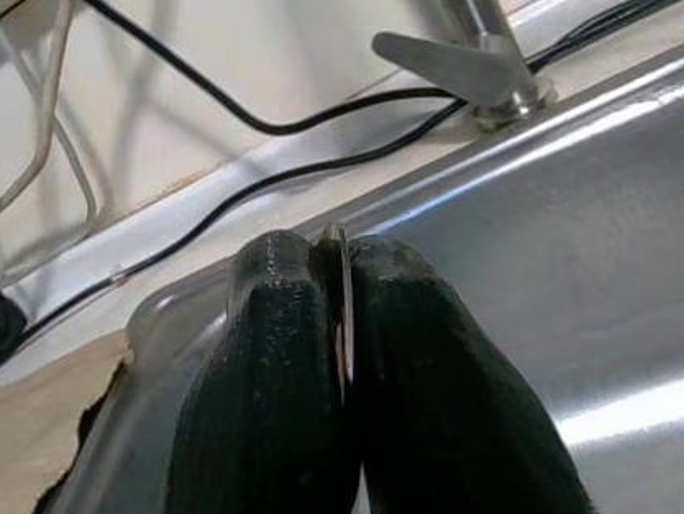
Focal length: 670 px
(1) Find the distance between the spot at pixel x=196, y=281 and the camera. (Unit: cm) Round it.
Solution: 41 cm
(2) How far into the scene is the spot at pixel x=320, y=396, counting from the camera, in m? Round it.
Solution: 0.06 m
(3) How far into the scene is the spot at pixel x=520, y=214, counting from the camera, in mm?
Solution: 354 mm
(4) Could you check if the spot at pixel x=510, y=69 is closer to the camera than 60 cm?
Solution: yes
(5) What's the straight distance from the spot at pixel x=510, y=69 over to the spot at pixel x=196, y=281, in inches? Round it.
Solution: 9 in
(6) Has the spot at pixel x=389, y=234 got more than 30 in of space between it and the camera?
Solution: no
